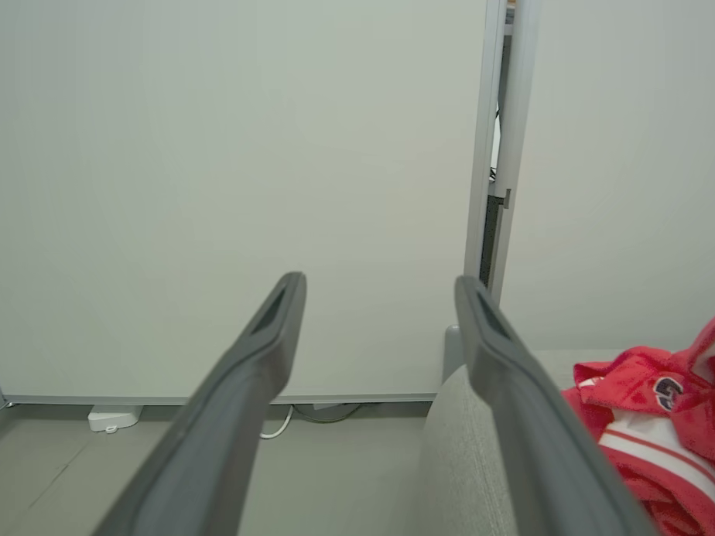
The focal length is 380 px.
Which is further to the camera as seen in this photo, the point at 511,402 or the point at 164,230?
the point at 164,230

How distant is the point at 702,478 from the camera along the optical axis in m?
0.184

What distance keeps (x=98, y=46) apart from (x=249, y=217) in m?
0.329

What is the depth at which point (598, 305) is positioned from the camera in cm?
69.7

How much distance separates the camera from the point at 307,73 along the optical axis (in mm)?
573

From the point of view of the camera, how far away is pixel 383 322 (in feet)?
2.368

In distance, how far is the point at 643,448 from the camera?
207mm

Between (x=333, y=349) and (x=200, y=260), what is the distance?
0.295 m

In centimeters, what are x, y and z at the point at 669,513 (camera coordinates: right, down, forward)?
(17.2, 13.6, 19.0)

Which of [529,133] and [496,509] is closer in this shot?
[496,509]

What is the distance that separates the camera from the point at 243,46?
22.14 inches

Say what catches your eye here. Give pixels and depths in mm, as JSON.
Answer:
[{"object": "dark round badge", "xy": [666, 392], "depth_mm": 231}]

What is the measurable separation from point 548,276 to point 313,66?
539mm

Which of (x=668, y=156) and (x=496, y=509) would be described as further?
(x=668, y=156)

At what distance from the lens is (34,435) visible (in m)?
0.803

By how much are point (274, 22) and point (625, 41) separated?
0.530 meters

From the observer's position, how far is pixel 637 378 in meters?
0.249

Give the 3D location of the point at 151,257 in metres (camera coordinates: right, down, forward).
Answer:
(-0.364, -0.018, 0.686)
